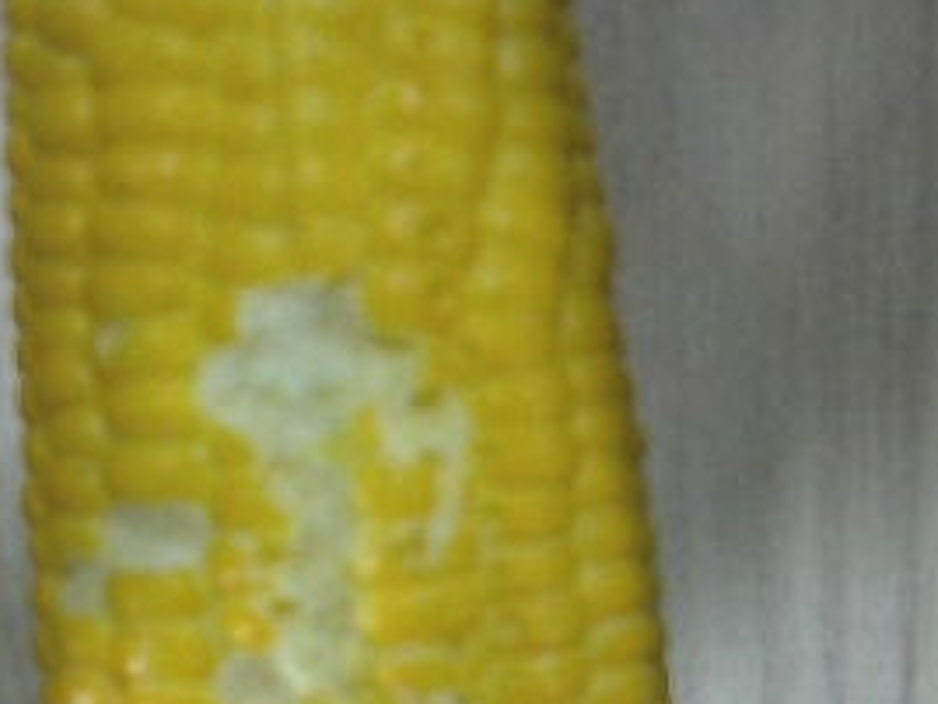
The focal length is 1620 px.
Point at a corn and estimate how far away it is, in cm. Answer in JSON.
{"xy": [344, 544], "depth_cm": 11.6}
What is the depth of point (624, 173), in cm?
17.0
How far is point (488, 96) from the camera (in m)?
0.113
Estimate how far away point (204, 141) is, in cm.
11.2
